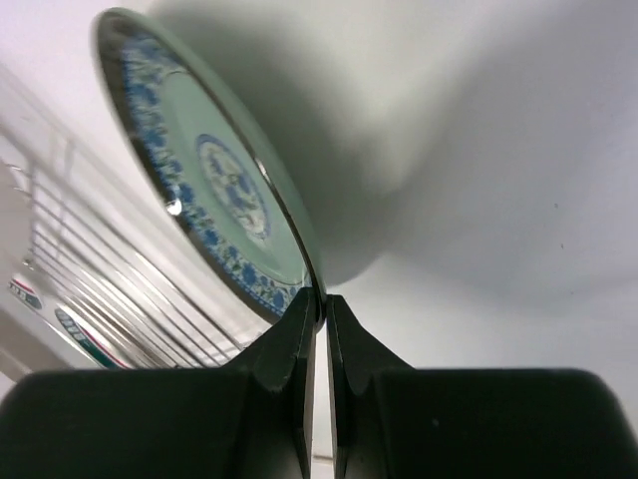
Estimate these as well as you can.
In this image, the depth of pixel [399, 285] is roughly 0.184 m.
Between pixel [551, 193] and pixel [122, 307], the lens is nearest to pixel [551, 193].
Of pixel [137, 303] and pixel [395, 45], the more distant from the viewpoint is pixel [137, 303].
Along the camera's viewing axis, pixel [186, 314] is 0.343 m out.
The distance from pixel [186, 314] to pixel [395, 45] is 0.294 m.
The camera is separated from pixel [84, 78] by 0.202 m.
From pixel [84, 78] to pixel [137, 303] it is 0.251 m.
